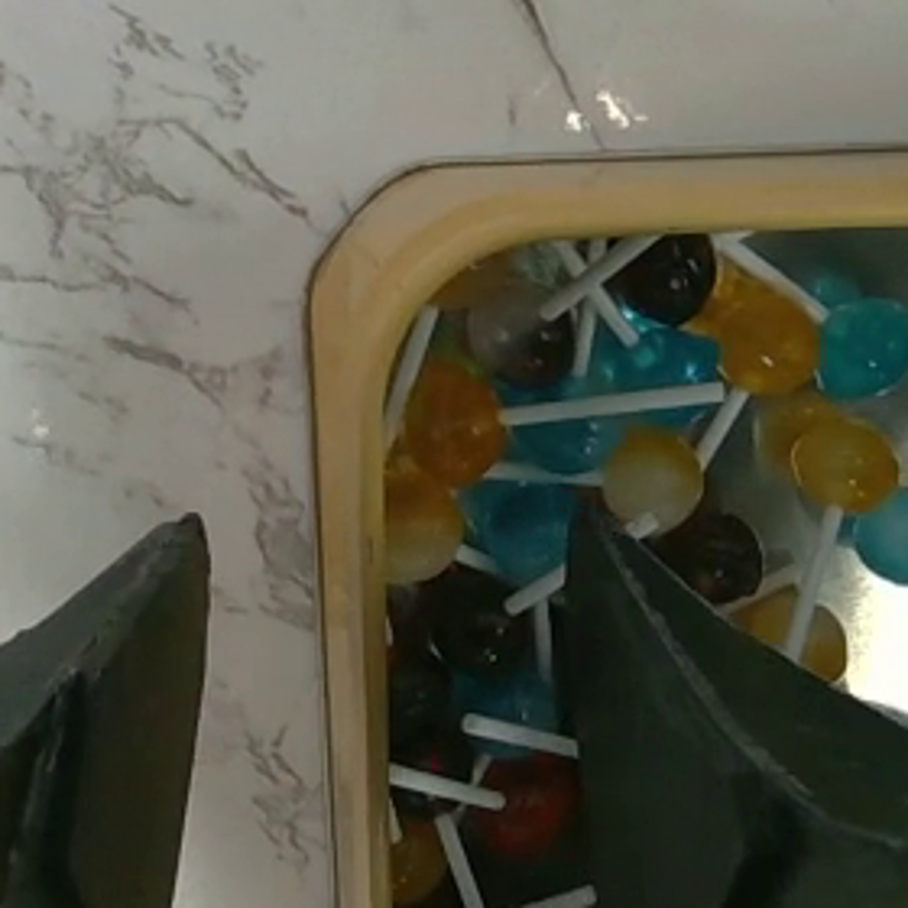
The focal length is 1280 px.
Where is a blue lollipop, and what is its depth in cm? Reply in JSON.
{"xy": [867, 335], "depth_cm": 17.5}
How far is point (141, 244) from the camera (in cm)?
17.3
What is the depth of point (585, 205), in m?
0.126
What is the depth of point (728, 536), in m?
0.183
